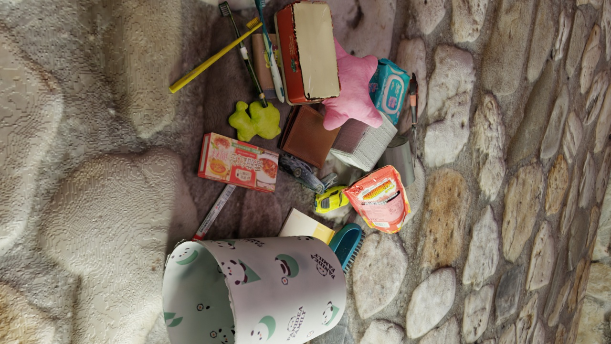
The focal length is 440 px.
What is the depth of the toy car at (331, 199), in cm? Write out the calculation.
Edges: (314, 209), (346, 197)
Physical size parallel to the image plane ≈ 7.5 cm
Size in the image = √((346 − 314)² + (209 − 197)²) = 34 px
Distance from the camera = focal length × physical size ÷ size in the image = 440 × 7.5 ÷ 34 = 97.1 cm
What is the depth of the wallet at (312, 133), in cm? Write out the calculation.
Edges: (319, 112), (297, 158)
Physical size parallel to the image plane ≈ 10.3 cm
Size in the image = √((319 − 297)² + (158 − 112)²) = 51 px
Distance from the camera = focal length × physical size ÷ size in the image = 440 × 10.3 ÷ 51 = 88.9 cm
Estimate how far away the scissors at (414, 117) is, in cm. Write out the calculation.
Edges: (414, 72), (414, 162)
Physical size parallel to the image plane ≈ 21.1 cm
Size in the image = 162 − 72 = 90 px
Distance from the camera = focal length × physical size ÷ size in the image = 440 × 21.1 ÷ 90 = 103.2 cm
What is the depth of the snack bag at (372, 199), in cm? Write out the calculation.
Edges: (365, 175), (400, 230)
Physical size parallel to the image plane ≈ 14.5 cm
Size in the image = √((400 − 365)² + (230 − 175)²) = 65 px
Distance from the camera = focal length × physical size ÷ size in the image = 440 × 14.5 ÷ 65 = 98.2 cm
